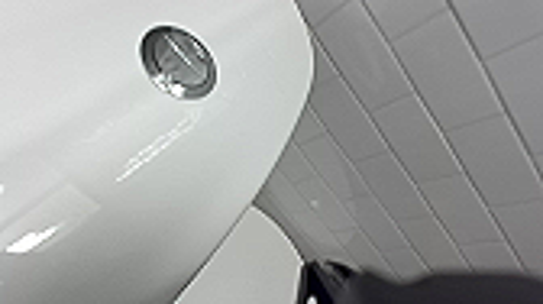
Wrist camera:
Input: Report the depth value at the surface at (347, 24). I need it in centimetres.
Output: 38.0cm
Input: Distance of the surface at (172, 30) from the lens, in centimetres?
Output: 21.6cm
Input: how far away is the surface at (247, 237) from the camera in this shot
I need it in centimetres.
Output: 64.6cm
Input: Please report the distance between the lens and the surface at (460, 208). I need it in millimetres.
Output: 468mm
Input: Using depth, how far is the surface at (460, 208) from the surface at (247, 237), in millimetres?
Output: 411mm
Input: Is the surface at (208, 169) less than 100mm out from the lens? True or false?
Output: False
